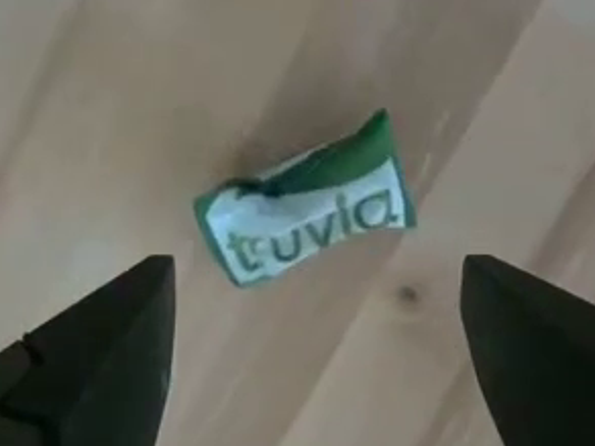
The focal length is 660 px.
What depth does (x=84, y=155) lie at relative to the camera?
0.160 metres

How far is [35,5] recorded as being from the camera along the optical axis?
0.146 meters

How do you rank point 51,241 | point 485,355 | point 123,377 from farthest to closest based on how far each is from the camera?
1. point 51,241
2. point 485,355
3. point 123,377

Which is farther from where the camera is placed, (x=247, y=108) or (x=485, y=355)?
(x=247, y=108)

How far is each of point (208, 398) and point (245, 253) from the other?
61mm

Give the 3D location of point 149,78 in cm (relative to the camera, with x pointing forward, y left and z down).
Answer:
(15.3, 3.5, -3.4)

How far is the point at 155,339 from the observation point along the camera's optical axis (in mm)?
90

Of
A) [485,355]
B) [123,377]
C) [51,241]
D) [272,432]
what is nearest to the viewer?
[123,377]

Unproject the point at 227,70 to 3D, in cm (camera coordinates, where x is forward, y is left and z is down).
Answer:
(15.3, 1.7, -3.6)

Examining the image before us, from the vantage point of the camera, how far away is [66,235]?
16.8 centimetres

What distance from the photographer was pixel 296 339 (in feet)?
0.598

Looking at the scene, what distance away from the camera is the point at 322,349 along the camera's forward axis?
18.4 cm

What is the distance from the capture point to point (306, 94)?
0.156 m

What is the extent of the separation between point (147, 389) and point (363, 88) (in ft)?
0.306

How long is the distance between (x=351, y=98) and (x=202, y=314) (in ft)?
0.228

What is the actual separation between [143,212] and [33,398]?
0.353 ft

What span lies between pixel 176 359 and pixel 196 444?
1.13 inches

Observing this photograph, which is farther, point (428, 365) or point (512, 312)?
point (428, 365)

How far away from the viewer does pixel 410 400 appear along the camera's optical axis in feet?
0.626

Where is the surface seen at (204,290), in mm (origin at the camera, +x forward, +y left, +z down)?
(175, 25, 17)

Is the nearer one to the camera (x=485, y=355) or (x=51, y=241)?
(x=485, y=355)

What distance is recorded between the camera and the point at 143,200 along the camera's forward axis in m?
0.165

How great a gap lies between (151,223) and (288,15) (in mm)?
62
